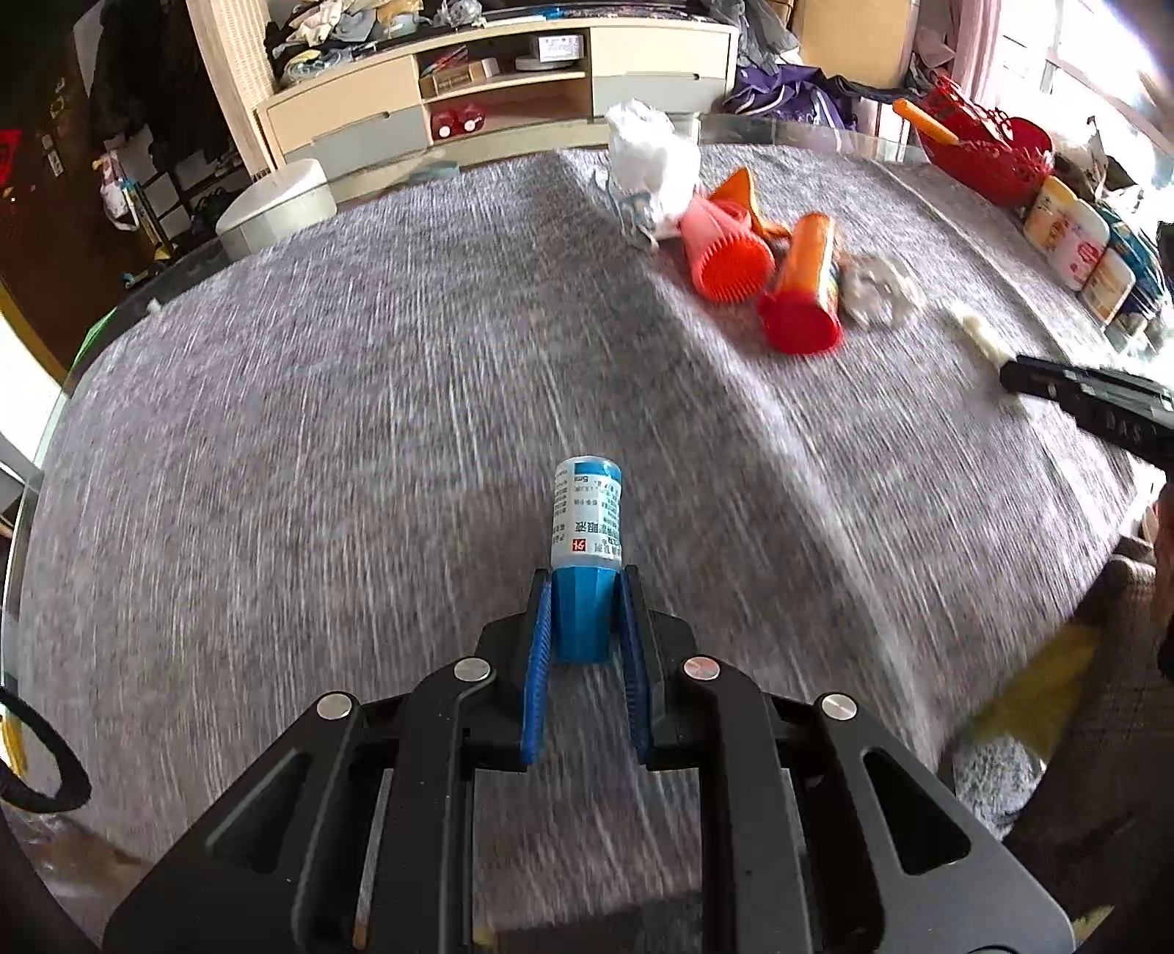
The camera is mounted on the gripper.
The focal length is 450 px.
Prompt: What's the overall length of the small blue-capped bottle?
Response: 2 inches.

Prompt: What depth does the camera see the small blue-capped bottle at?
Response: 5 inches.

